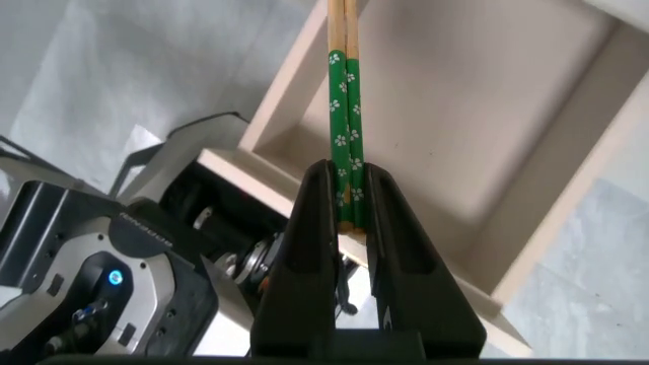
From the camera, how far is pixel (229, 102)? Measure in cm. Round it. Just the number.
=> 92
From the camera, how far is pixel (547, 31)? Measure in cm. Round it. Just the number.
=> 44
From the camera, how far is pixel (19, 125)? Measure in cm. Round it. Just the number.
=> 108
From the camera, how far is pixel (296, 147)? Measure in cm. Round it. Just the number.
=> 53
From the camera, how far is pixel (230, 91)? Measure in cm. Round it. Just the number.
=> 92
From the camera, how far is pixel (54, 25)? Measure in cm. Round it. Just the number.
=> 97
